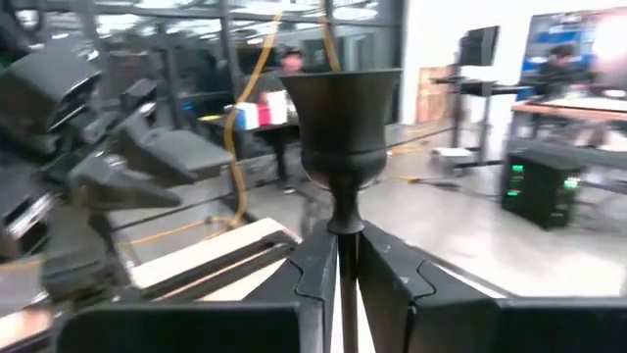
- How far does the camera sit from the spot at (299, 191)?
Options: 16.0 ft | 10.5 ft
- 10.5 ft
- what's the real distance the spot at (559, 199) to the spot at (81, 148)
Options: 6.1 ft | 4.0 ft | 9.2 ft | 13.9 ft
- 9.2 ft
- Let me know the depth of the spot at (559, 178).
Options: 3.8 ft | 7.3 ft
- 7.3 ft
